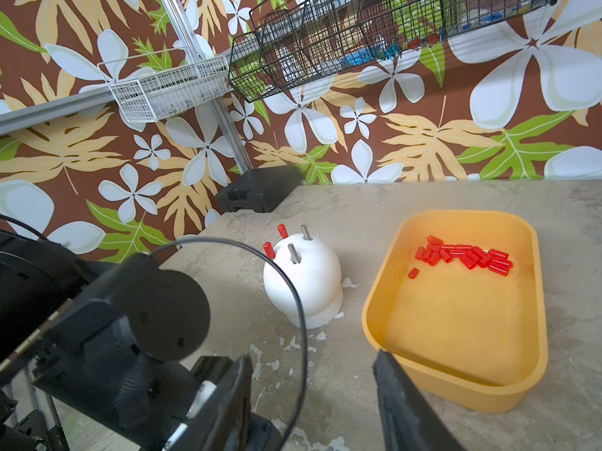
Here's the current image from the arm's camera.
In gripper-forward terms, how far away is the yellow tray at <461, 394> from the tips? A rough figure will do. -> 3 inches.
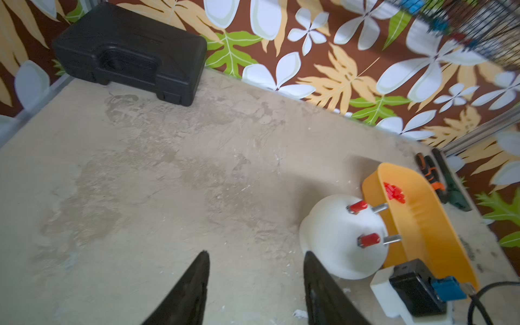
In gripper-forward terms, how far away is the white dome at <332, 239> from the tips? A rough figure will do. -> 5 inches.
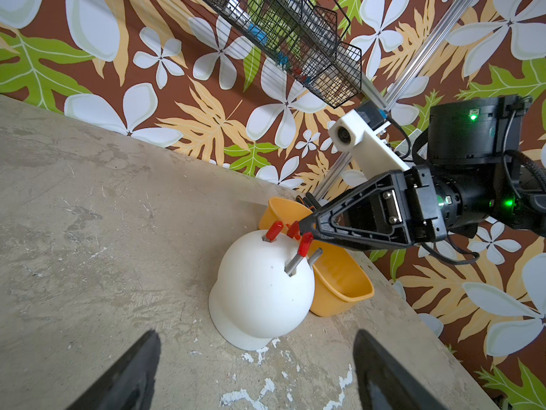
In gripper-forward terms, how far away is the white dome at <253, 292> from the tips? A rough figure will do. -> 5 inches.
